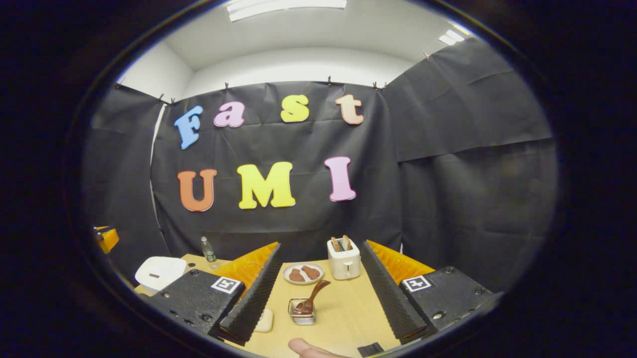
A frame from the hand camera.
[request] quick q: the point at (407, 93) farther from cam than the point at (441, 110)? (Y/N)
[reply] Y
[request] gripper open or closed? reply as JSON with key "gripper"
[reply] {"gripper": "open"}
[request] Depth-wise, the point at (316, 142) or the brown wooden spoon seen at (313, 296): which comes first?
[reply] the brown wooden spoon seen at (313, 296)
[request] What depth does the camera see the white toaster seen at (344, 258) at? A rough figure will do.
[reply] 0.58 metres
[request] Tell me the distance from the viewpoint to the point at (395, 108). A rough figure will do.
[reply] 0.96 metres
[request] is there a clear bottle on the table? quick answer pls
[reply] Yes, at the left
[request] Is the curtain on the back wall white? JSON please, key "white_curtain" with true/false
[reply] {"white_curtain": false}
